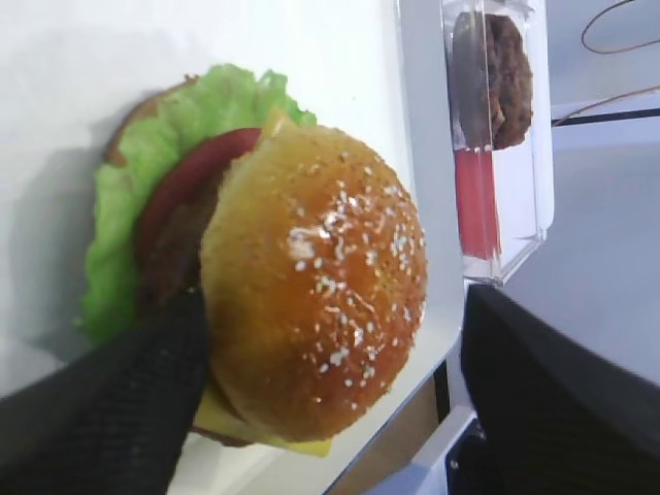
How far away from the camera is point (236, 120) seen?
0.172m

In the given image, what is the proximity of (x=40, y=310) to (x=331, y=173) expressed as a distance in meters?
0.089

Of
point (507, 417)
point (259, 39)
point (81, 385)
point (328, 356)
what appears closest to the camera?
point (81, 385)

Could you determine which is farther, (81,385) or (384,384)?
(384,384)

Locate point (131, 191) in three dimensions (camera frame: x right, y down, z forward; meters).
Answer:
(-0.055, -0.009, 0.140)

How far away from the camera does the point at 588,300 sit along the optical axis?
1.818 m

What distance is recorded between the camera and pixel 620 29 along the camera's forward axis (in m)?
1.422

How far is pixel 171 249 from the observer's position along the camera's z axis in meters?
0.134

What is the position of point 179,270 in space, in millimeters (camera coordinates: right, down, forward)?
(-39, 12, 131)

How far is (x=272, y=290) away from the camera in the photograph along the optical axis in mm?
122

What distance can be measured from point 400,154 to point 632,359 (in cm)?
183.7

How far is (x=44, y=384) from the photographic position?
0.075 m

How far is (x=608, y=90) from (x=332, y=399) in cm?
162.1

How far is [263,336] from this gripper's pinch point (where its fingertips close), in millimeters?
18

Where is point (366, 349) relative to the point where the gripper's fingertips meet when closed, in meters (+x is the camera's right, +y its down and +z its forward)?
(0.008, 0.005, 0.012)

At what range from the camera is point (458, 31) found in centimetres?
32.6

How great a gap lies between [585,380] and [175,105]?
0.127 m

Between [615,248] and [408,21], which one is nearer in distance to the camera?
[408,21]

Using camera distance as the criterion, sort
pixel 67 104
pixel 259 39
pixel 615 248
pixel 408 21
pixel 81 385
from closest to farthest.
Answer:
pixel 81 385, pixel 67 104, pixel 259 39, pixel 408 21, pixel 615 248

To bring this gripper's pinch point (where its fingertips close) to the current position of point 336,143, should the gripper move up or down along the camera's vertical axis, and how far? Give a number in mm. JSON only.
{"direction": "up", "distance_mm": 51}

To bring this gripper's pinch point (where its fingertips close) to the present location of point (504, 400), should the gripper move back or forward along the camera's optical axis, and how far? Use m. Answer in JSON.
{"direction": "back", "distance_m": 0.023}

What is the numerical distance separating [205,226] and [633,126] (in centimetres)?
119.3

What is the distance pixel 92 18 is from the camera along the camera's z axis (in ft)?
0.503

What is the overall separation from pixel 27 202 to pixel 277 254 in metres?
0.072

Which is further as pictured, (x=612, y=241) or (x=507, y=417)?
(x=612, y=241)

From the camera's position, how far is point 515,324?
3.78 inches

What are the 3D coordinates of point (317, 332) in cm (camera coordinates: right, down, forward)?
(-0.4, 2.6, 12.3)
